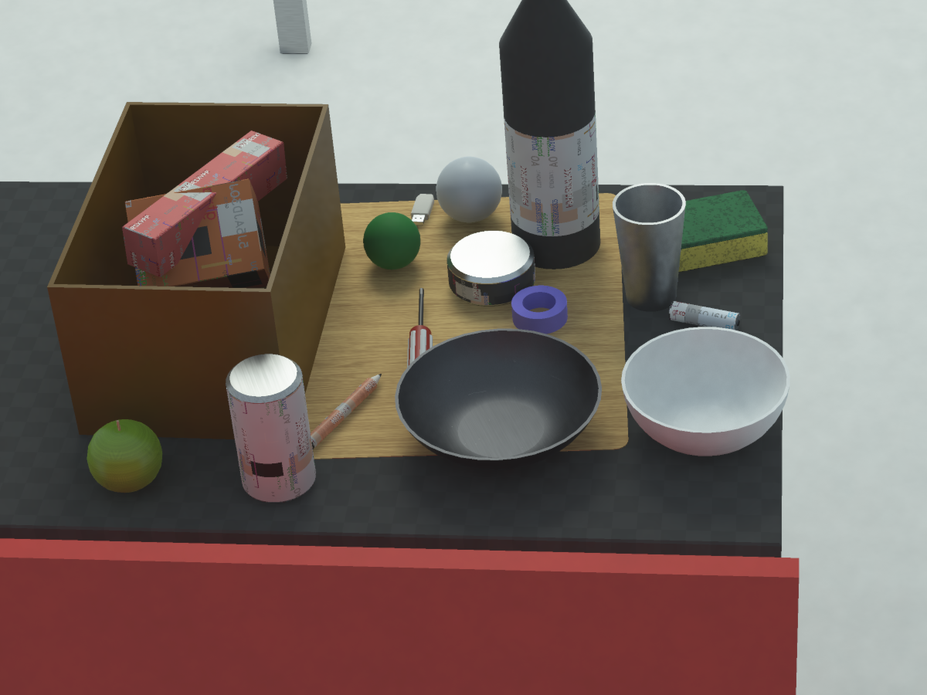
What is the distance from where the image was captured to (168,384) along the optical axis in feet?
7.105

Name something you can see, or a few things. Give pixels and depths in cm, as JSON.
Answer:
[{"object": "battery", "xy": [704, 316], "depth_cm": 227.1}, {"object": "ball", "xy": [392, 241], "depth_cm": 234.8}]

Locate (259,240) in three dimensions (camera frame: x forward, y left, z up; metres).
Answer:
(2.213, 0.188, 0.098)

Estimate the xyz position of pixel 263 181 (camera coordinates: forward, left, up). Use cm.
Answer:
(228.3, 19.0, 15.7)

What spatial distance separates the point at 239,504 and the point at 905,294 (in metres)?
1.421

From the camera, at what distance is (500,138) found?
365.3cm

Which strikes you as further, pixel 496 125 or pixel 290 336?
pixel 496 125

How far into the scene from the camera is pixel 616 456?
214.5 centimetres

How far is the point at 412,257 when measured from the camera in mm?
2366

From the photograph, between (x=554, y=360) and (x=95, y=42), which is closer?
(x=554, y=360)

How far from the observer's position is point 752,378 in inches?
85.80

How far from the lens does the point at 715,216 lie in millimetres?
2365

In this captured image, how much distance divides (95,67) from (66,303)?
72.42 inches

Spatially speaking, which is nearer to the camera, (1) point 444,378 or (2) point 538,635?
(2) point 538,635

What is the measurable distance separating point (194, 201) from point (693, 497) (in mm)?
533

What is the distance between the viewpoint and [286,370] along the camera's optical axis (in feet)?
6.808

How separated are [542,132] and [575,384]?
0.253 meters

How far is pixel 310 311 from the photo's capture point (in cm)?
225.6
